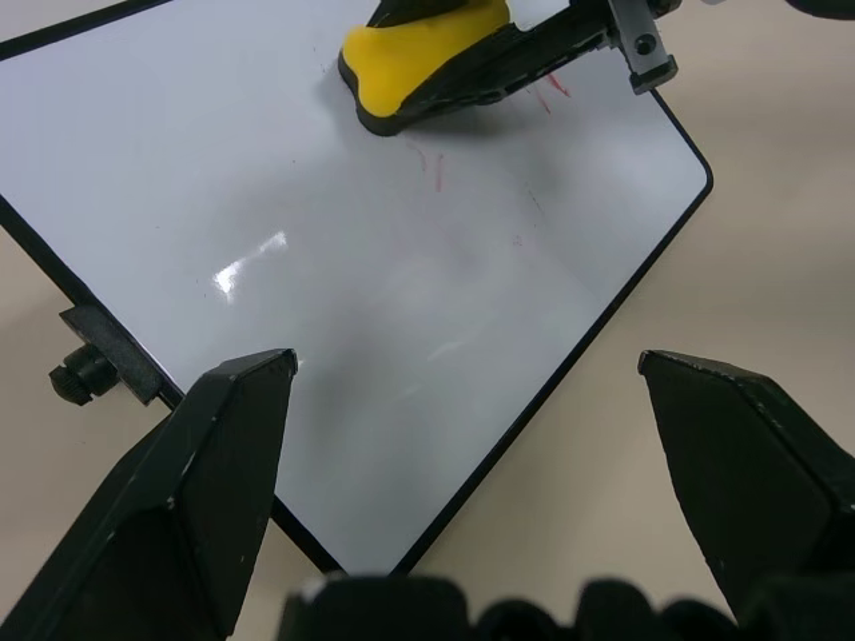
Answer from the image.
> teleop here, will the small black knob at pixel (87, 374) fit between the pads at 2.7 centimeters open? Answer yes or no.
Yes.
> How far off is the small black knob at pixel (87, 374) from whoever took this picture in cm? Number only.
13.0
